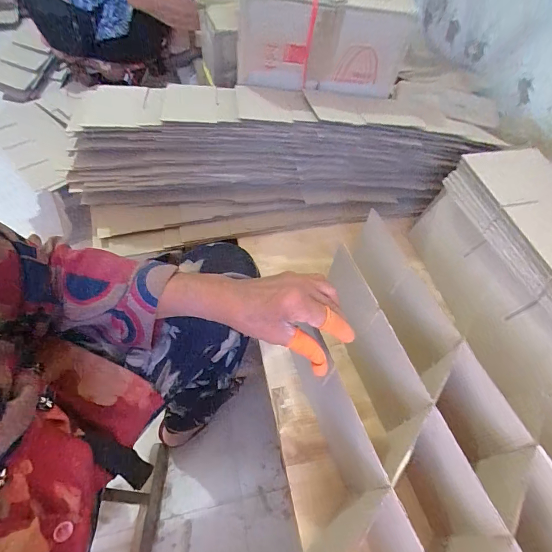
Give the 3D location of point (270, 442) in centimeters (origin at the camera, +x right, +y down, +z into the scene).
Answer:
(-1.2, 34.8, 75.1)

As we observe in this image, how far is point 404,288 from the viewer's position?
0.51m

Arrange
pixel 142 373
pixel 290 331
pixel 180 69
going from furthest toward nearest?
pixel 180 69 > pixel 142 373 > pixel 290 331

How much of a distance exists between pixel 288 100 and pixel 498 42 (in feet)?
2.03

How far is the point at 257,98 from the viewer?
632 millimetres

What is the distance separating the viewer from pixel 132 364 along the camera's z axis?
41.2cm

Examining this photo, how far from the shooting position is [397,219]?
0.68 m

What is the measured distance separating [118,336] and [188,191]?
30.2 cm

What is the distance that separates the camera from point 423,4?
104.6 centimetres

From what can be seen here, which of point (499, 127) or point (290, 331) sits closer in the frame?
point (290, 331)

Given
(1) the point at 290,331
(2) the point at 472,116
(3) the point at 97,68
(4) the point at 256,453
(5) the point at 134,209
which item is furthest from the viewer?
(3) the point at 97,68

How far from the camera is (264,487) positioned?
2.309ft

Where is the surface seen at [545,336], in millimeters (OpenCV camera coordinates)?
(345, 78, 461)

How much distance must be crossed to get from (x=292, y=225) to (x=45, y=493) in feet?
1.62

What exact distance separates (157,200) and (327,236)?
0.30 meters

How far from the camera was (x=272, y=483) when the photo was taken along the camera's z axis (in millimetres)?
707

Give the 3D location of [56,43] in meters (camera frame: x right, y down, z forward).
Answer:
(-0.636, -0.675, 1.043)

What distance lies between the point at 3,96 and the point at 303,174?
1.03 meters

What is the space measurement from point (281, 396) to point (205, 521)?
379mm

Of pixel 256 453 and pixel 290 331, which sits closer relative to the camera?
pixel 290 331

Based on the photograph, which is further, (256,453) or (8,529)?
(256,453)

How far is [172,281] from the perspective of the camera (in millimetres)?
357

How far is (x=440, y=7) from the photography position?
3.447ft
